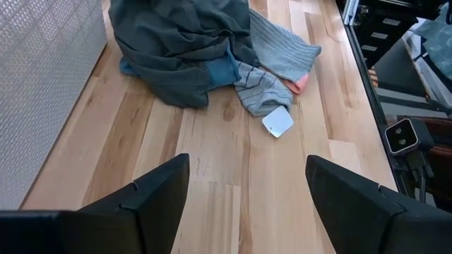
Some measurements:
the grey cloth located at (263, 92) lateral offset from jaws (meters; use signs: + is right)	0.044
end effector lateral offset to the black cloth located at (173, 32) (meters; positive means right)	-0.083
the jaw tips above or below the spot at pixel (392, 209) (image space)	above
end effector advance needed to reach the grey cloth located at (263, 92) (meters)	0.260
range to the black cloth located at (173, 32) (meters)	0.304
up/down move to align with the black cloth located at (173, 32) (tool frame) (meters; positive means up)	0.072
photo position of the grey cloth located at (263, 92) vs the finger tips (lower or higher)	higher
